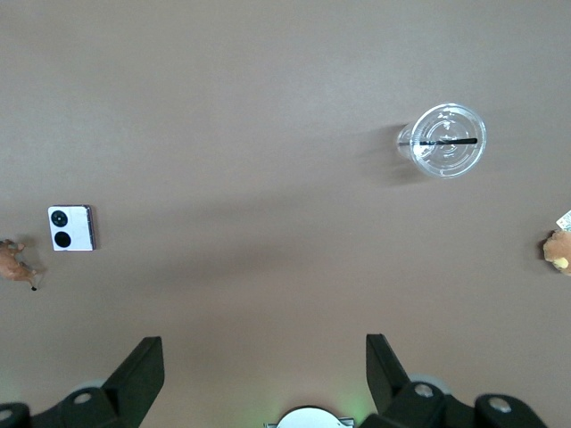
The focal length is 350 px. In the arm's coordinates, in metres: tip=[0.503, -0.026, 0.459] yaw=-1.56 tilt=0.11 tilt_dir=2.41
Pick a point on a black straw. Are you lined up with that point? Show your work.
Black straw: pixel (442, 142)
Spot straight below the gripper: (298, 198)
Gap right in the picture ≈ 0.199 m
Gap up in the picture ≈ 0.093 m
Picture right, in the arm's axes = (cos(yaw), sin(yaw)) = (cos(-1.56), sin(-1.56)) = (0.011, -1.000)
Picture up, in the arm's axes = (-sin(yaw), cos(yaw)) = (1.000, 0.011)
Move = gap right × picture right + gap up × picture up = 0.199 × (0.011, -1.000) + 0.093 × (1.000, 0.011) = (0.095, -0.198) m
Goal = tip + move = (0.503, -0.026) + (0.095, -0.198) = (0.598, -0.224) m
Distance to move = √(0.095² + (-0.198)²) = 0.220 m
Lined up (within 0.02 m)? 0.220 ≥ 0.02, so no
